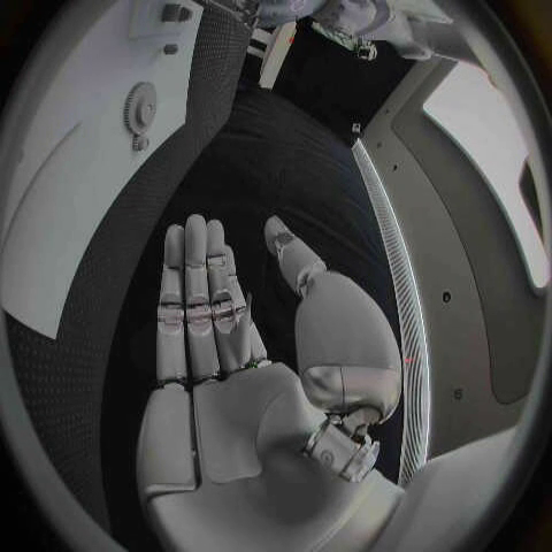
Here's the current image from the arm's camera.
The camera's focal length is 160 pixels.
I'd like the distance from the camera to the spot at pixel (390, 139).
roughly 1.51 metres
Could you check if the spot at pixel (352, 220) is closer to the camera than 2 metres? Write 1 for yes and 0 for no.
1
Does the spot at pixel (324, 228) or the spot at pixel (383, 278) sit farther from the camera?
the spot at pixel (383, 278)
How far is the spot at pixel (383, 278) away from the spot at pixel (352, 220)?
roughly 0.59 metres
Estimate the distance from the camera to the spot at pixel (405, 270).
roughly 1.29 metres
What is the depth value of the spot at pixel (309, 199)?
roughly 1.19 metres
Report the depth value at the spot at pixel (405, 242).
roughly 1.33 metres
